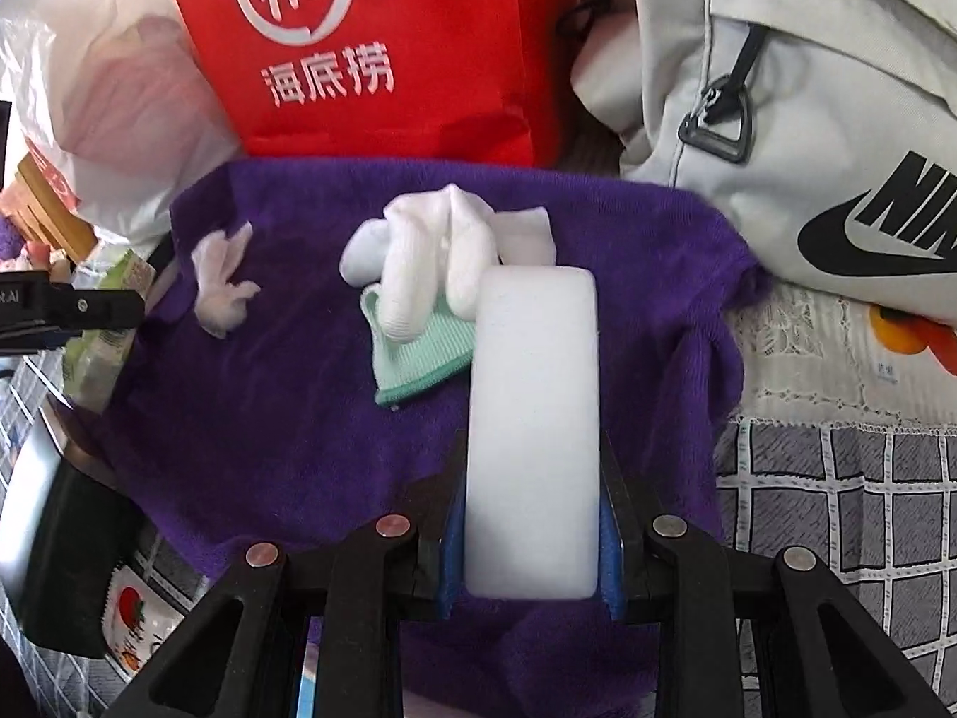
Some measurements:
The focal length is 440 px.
Is the white sponge block's width bigger than 1.2 centimetres? Yes or no?
yes
How far off is the red paper bag seen at (x=395, y=8) from whoever took this picture? Reply in plain English.
14.9 centimetres from the camera.
Which is the more distant of the grey bag seen at (x=840, y=134) and the white sponge block? Reply in plain English.
That would be the grey bag.
